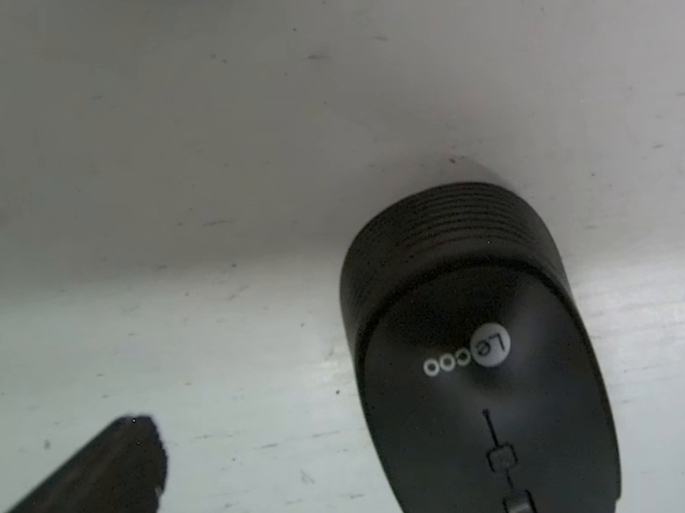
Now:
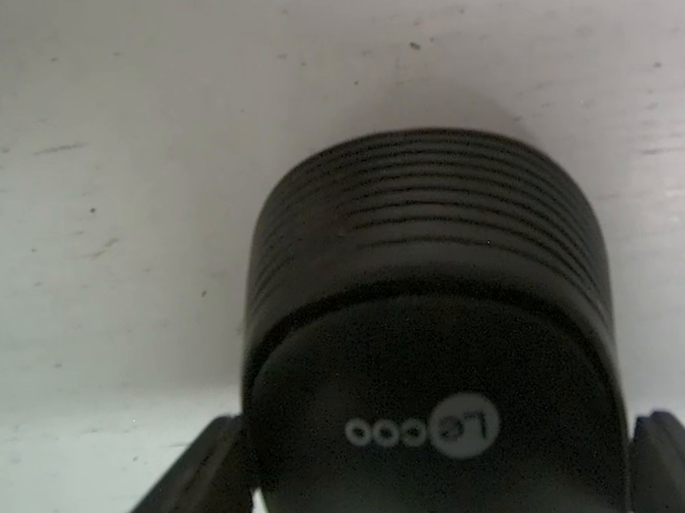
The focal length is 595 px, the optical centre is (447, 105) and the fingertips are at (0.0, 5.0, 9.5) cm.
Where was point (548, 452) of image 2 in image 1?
[542, 357]
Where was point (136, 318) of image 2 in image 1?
[252, 344]
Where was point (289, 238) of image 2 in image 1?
[369, 265]
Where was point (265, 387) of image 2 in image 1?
[376, 358]
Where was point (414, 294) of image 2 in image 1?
[454, 270]
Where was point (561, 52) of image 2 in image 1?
[537, 166]
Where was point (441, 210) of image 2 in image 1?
[465, 223]
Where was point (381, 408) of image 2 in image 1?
[442, 346]
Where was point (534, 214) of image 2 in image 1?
[517, 223]
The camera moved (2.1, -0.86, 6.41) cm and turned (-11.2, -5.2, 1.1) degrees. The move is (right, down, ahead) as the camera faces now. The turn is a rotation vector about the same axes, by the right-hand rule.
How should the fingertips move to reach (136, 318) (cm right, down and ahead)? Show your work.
Same point in image 1: (252, 344)
Lens distortion: small
Corrected for the turn = (252, 344) rotated by (11.2, 5.2, -1.1) degrees = (322, 216)
Shift in x = 322 − 136 = 186 px
Pixels from centre = 322 − 447 = -125 px
Depth = (focal length × move right − pixels from centre × move ahead) / shift = (595 × 2.1 − (-125) × 6.41) / 186 = (1249.5 − (-801.25)) / 186 = 2050.75 / 186 = 11.0 cm
Right of the camera ≈ -5.8 cm
Down from the camera ≈ 3.7 cm
From the fingertips = (right, down, depth) − fingertips = (-5.8, 3.7, 11.0) − (0.0, 5.0, 9.5) = (-5.8, -1.3, 1.5) cm
Between the fingers? no
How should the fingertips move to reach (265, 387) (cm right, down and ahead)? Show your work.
Same point in image 1: (376, 358)
Lens distortion: small
Corrected for the turn = (376, 358) rotated by (11.2, 5.2, -1.1) degrees = (437, 229)
Shift in x = 437 − 265 = 172 px
Pixels from centre = 437 − 447 = -10 px
Depth = (focal length × move right − pixels from centre × move ahead) / shift = (595 × 2.1 − (-10) × 6.41) / 172 = (1249.5 − (-64.1)) / 172 = 1313.6 / 172 = 7.6 cm
Right of the camera ≈ -2.3 cm
Down from the camera ≈ 3.4 cm
From the fingertips = (right, down, depth) − fingertips = (-2.3, 3.4, 7.6) − (0.0, 5.0, 9.5) = (-2.3, -1.6, -1.9) cm
Between the fingers? no
